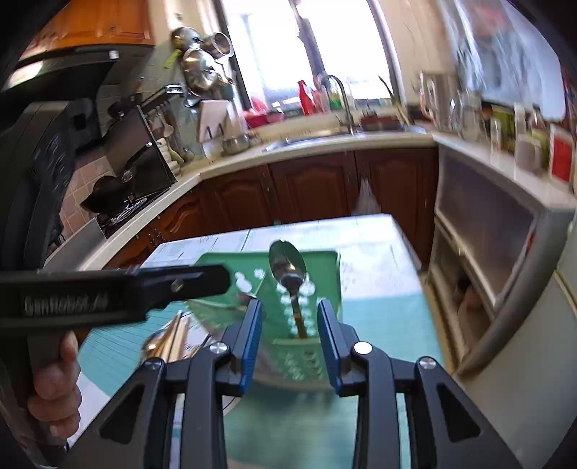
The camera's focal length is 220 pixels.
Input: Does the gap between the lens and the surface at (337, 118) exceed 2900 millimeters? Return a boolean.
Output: false
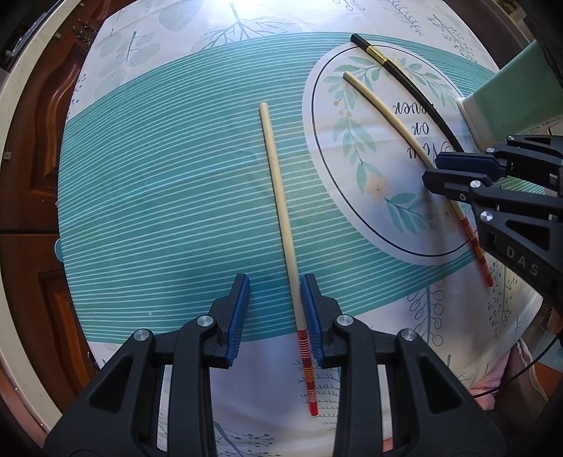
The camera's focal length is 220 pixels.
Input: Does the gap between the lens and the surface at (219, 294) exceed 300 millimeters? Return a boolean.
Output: false
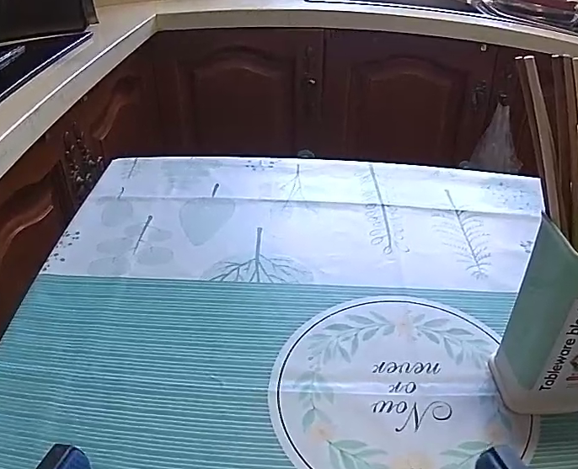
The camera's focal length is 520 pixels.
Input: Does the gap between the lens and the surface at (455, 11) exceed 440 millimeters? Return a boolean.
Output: true
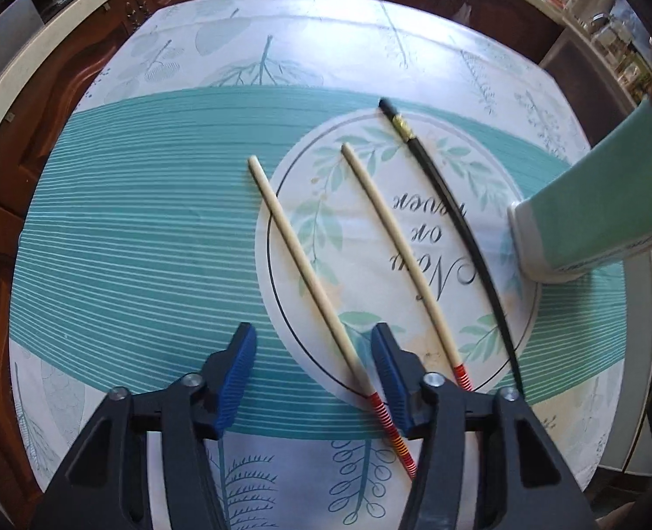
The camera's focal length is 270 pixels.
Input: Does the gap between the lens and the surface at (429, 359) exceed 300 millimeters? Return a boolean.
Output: false
